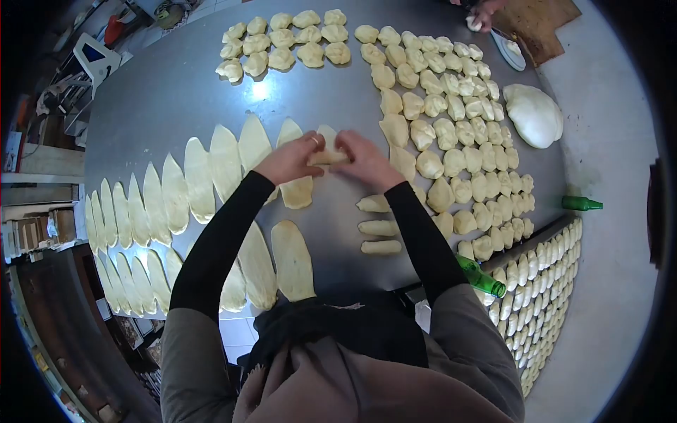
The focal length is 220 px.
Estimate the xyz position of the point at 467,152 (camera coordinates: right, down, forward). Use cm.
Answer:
(33.0, -14.7, 44.1)

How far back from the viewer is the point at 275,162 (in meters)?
0.345

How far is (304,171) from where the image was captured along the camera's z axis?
37.5 centimetres

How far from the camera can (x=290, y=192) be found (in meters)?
0.434

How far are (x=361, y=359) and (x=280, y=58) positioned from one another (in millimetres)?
533

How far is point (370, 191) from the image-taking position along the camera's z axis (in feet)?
1.626

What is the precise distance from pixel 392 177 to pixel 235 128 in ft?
1.118

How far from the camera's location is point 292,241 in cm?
44.0

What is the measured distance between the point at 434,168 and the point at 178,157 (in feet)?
1.911

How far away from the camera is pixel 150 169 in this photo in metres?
0.389

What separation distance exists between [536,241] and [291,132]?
32.92 inches

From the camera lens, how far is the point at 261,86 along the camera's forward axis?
1.357 feet

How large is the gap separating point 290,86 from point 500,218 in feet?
2.015

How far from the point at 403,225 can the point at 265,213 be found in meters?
0.272

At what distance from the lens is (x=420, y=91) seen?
441mm

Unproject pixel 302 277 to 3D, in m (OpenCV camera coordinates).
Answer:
(-0.063, 0.137, 0.445)

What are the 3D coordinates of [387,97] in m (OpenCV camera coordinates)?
(0.122, -0.254, 0.418)

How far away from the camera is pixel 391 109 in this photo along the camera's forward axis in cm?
42.4
